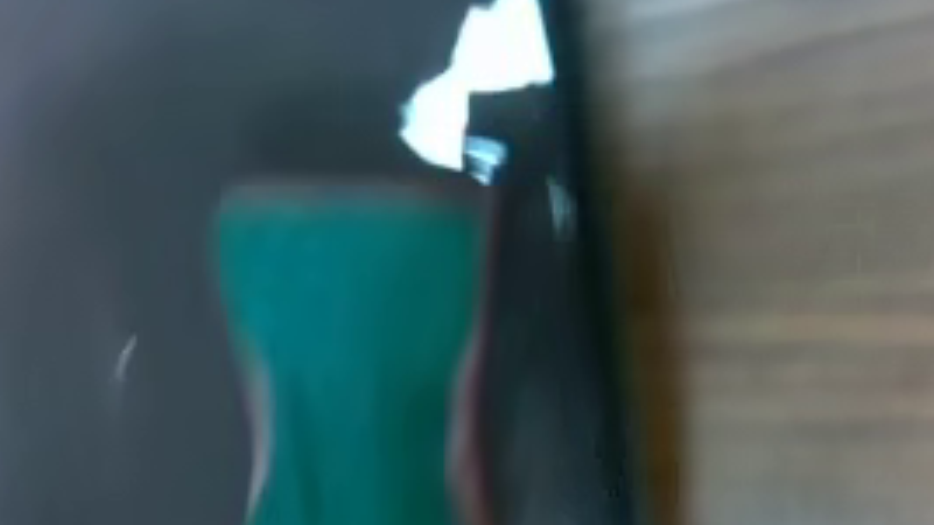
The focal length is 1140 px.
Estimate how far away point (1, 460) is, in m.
0.294
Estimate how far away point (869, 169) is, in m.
0.224
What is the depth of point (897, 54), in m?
0.217
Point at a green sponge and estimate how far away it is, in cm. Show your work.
Position in the image: (351, 264)
Endpoints: (250, 406), (467, 406)
Size in the image = 467 - 250 = 217 px
Real size ≈ 4.6 cm
Distance = focal length × real size / size in the image = 1140 × 4.6 / 217 = 24.2 cm
